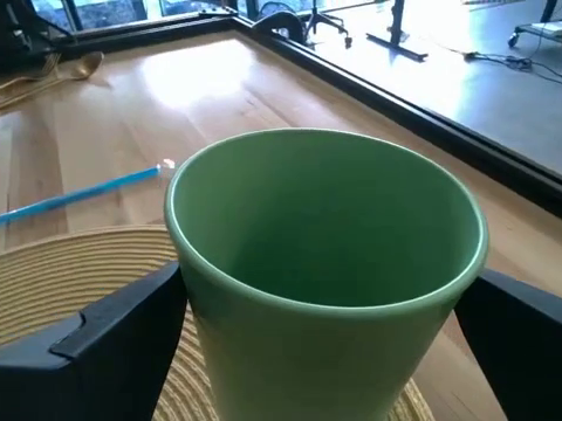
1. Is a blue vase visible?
No
2. what depth is point [392, 33] at
In centimeters, please. Digits only.
328.0
